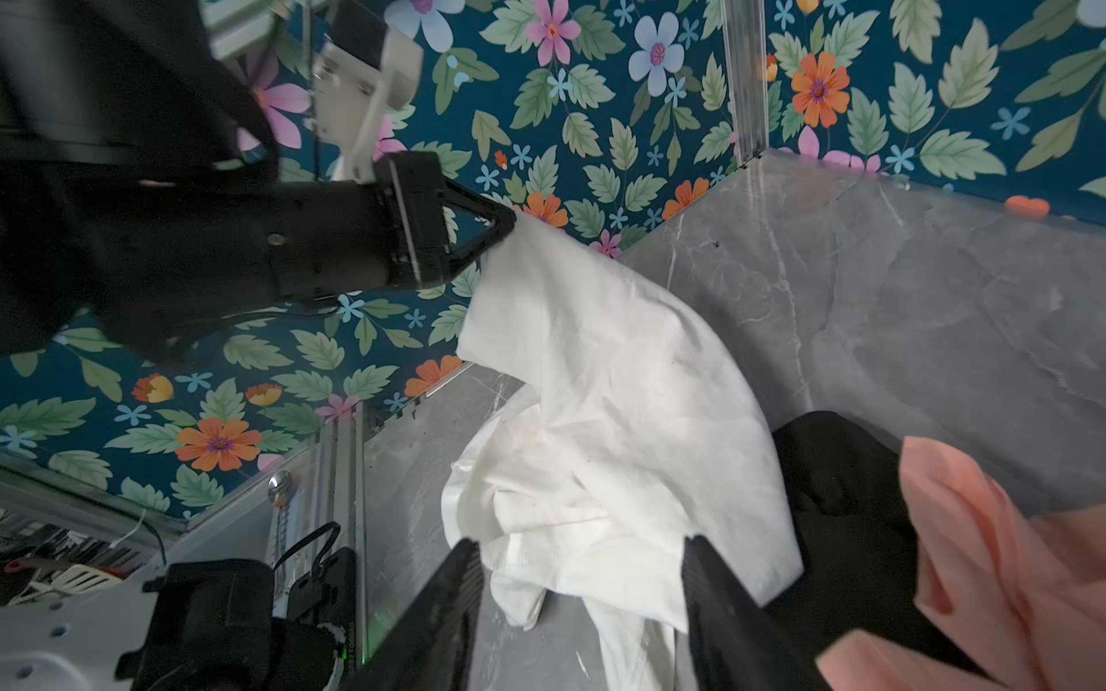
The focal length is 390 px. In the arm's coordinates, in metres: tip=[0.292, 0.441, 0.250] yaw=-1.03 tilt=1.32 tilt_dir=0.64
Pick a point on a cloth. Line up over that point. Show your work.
Cloth: at (598, 389)
Spot straight below the gripper: below the picture
Offset right in the picture ≈ -0.027 m
Offset up in the picture ≈ 0.154 m
Picture right, in the arm's axes = (cos(yaw), sin(yaw)) = (cos(-1.03), sin(-1.03)) = (0.515, -0.857)
Picture up, in the arm's axes = (-sin(yaw), cos(yaw)) = (0.857, 0.515)
Move = offset right · picture right + offset up · picture up = -0.027 · (0.515, -0.857) + 0.154 · (0.857, 0.515) = (0.118, 0.102) m
Goal = tip + move = (0.292, 0.441) + (0.118, 0.102) = (0.410, 0.543) m
Distance to move = √(0.118² + 0.102²) = 0.156 m
Already lined up (within 0.02 m)? 0.156 ≥ 0.02, so no
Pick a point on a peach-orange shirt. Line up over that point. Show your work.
Peach-orange shirt: at (987, 569)
Spot straight below the gripper: below the picture
Offset right in the picture ≈ 0.143 m
Offset up in the picture ≈ 0.026 m
Picture right, in the arm's axes = (cos(yaw), sin(yaw)) = (cos(-1.03), sin(-1.03)) = (0.515, -0.857)
Picture up, in the arm's axes = (-sin(yaw), cos(yaw)) = (0.857, 0.515)
Move = offset right · picture right + offset up · picture up = 0.143 · (0.515, -0.857) + 0.026 · (0.857, 0.515) = (0.096, -0.109) m
Goal = tip + move = (0.292, 0.441) + (0.096, -0.109) = (0.388, 0.332) m
Distance to move = √(0.096² + (-0.109)²) = 0.145 m
Already lined up (within 0.02 m)? 0.145 ≥ 0.02, so no
